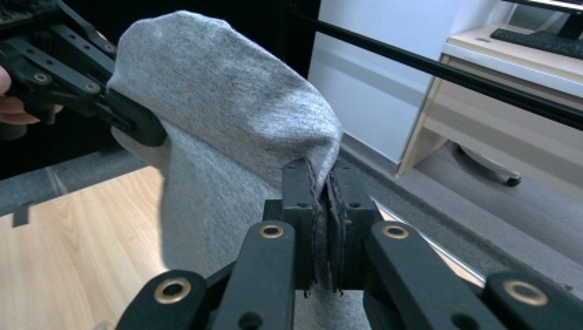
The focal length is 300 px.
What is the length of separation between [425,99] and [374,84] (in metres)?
0.275

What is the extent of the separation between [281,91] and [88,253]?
490 millimetres

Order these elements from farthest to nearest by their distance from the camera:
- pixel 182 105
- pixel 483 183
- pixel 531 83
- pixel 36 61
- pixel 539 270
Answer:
1. pixel 483 183
2. pixel 539 270
3. pixel 531 83
4. pixel 36 61
5. pixel 182 105

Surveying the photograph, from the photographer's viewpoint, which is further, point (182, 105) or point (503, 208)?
point (503, 208)

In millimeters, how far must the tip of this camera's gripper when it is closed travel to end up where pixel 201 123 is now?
66

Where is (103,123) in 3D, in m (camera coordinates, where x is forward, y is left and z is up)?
(1.480, 0.932, 0.208)

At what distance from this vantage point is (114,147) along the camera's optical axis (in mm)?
1593

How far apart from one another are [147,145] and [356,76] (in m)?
1.552

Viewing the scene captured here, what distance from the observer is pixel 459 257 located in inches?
48.86

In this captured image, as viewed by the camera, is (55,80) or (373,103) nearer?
(55,80)

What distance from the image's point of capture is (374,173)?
164.1 centimetres

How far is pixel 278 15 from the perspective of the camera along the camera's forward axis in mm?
1290

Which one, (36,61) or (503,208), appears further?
(503,208)

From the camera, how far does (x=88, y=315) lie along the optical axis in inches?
15.20

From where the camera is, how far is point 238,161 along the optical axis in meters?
0.140

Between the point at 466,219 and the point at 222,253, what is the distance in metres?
1.548

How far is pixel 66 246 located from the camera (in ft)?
1.510

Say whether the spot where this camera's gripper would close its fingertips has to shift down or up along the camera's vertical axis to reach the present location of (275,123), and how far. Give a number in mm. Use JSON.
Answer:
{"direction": "up", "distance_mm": 22}

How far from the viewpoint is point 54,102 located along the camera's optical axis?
0.556 ft

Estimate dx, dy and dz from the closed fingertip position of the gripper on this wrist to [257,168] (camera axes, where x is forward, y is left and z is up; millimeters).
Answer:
(19, 23, 5)

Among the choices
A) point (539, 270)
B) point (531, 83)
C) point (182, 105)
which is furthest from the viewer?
point (539, 270)

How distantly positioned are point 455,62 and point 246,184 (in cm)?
135.3

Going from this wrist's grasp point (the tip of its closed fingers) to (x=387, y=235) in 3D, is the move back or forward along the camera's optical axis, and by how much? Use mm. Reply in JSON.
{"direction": "back", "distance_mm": 45}

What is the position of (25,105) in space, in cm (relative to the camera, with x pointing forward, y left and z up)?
(16.9, 15.1, 3.4)

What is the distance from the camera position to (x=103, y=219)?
0.508 metres

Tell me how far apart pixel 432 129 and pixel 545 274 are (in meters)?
0.745

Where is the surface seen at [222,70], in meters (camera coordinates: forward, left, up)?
(0.119, 0.028, 0.038)
